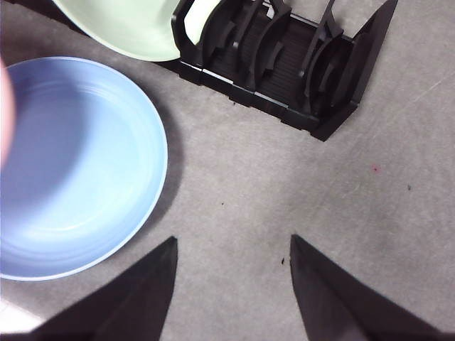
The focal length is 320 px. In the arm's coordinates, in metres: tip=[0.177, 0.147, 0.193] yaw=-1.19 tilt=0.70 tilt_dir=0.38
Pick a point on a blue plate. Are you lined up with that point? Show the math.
Blue plate: at (72, 163)
Spot straight below the gripper: (231, 265)
Gap right in the picture ≈ -0.148 m
Gap up in the picture ≈ 0.087 m
Picture right, in the arm's axes = (cos(yaw), sin(yaw)) = (cos(-1.19), sin(-1.19)) = (0.372, -0.928)
Picture up, in the arm's axes = (-sin(yaw), cos(yaw)) = (0.928, 0.372)
Move = gap right * picture right + gap up * picture up = -0.148 * (0.372, -0.928) + 0.087 * (0.928, 0.372) = (0.026, 0.170) m
Goal = tip + move = (0.177, 0.147) + (0.026, 0.170) = (0.203, 0.317) m
Distance to move = sqrt(0.026^2 + 0.170^2) = 0.172 m
Lined up (within 0.02 m)? 0.172 >= 0.02, so no
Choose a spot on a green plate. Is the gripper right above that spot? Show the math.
Green plate: at (121, 24)
Spot straight below the gripper: (231, 265)
Gap right in the picture ≈ -0.102 m
Gap up in the picture ≈ 0.205 m
Picture right, in the arm's axes = (cos(yaw), sin(yaw)) = (cos(-1.19), sin(-1.19)) = (0.372, -0.928)
Picture up, in the arm's axes = (-sin(yaw), cos(yaw)) = (0.928, 0.372)
Move = gap right * picture right + gap up * picture up = -0.102 * (0.372, -0.928) + 0.205 * (0.928, 0.372) = (0.152, 0.171) m
Goal = tip + move = (0.177, 0.147) + (0.152, 0.171) = (0.329, 0.318) m
Distance to move = sqrt(0.152^2 + 0.171^2) = 0.229 m
Lined up (within 0.02 m)? 0.229 >= 0.02, so no
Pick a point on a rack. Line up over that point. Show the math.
Rack: at (284, 71)
Spot straight below the gripper: (231, 265)
Gap right in the picture ≈ 0.052 m
Gap up in the picture ≈ 0.196 m
Picture right, in the arm's axes = (cos(yaw), sin(yaw)) = (cos(-1.19), sin(-1.19)) = (0.372, -0.928)
Picture up, in the arm's axes = (-sin(yaw), cos(yaw)) = (0.928, 0.372)
Move = gap right * picture right + gap up * picture up = 0.052 * (0.372, -0.928) + 0.196 * (0.928, 0.372) = (0.201, 0.025) m
Goal = tip + move = (0.177, 0.147) + (0.201, 0.025) = (0.378, 0.172) m
Distance to move = sqrt(0.201^2 + 0.025^2) = 0.203 m
Lined up before the move (within 0.02 m)? 0.203 >= 0.02, so no
